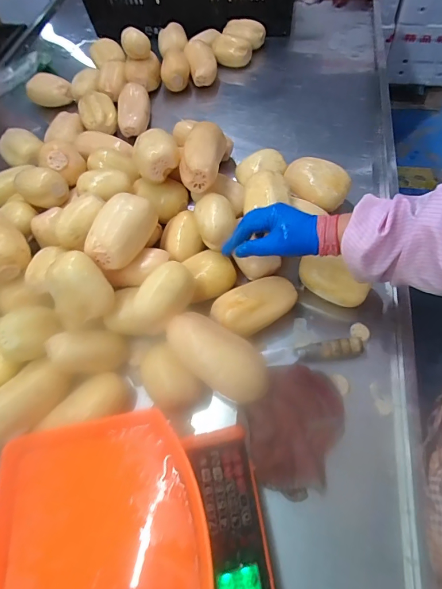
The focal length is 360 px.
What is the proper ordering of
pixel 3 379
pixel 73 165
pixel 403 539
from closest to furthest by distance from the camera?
pixel 403 539 < pixel 3 379 < pixel 73 165

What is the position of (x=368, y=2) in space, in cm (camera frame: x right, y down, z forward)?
(42.8, -84.4, 94.3)

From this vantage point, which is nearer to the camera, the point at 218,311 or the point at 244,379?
the point at 244,379

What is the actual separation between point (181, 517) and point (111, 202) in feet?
1.385

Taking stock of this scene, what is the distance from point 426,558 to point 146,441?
1.114ft

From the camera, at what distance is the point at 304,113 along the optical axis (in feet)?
2.602

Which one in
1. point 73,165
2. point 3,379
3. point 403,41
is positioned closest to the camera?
point 3,379

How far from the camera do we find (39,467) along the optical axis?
17.93 inches

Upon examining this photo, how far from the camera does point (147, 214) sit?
1.902ft

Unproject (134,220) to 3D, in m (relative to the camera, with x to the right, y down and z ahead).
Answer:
(-0.134, -0.117, 0.558)

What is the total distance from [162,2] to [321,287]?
0.894 meters

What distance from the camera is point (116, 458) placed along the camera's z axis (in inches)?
17.82

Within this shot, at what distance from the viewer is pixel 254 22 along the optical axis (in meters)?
0.857

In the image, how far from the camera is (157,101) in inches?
34.64

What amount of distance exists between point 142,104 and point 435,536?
893 millimetres

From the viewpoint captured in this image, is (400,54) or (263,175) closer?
(263,175)

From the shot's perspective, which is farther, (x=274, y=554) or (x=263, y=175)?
(x=263, y=175)

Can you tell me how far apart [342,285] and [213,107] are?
57.4 centimetres

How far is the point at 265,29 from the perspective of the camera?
0.880m

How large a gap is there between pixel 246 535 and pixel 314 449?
0.131 metres

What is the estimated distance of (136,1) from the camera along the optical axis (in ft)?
2.950

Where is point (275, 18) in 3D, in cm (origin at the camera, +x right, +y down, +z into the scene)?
(14.3, -72.9, 87.2)

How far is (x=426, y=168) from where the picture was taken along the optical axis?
1601mm
